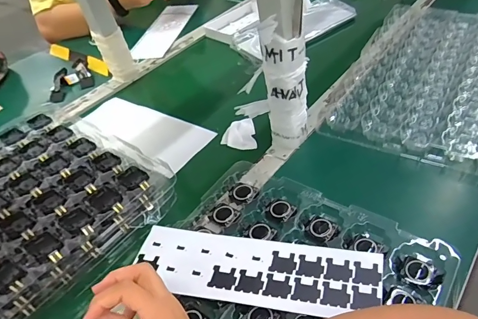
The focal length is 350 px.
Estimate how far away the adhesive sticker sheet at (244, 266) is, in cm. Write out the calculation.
Opposite edges: (136, 258), (382, 290)
Actual span ≈ 29.8 cm
Span in the image = √((382 − 136)² + (290 − 258)²) = 248 px
Distance from the camera = focal length × actual span ÷ span in the image = 350 × 29.8 ÷ 248 = 42.1 cm
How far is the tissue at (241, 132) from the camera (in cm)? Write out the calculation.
Opposite edges: (220, 143), (257, 143)
Actual span ≈ 6.5 cm
Span in the image = 257 − 220 = 37 px
Distance from the camera = focal length × actual span ÷ span in the image = 350 × 6.5 ÷ 37 = 61.5 cm
